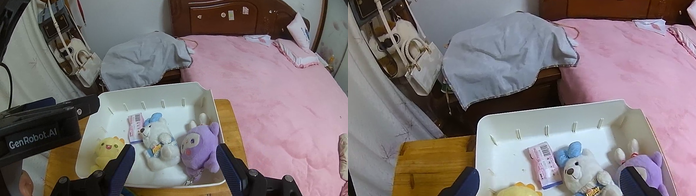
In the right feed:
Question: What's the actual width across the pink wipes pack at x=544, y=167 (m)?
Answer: 0.041 meters.

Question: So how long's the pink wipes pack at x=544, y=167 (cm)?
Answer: 8.7 centimeters.

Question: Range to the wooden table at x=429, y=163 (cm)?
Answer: 34.5 centimeters.

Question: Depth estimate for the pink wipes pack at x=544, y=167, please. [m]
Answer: 0.322 meters.

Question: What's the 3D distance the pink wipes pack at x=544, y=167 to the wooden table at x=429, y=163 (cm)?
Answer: 26.9 centimeters.

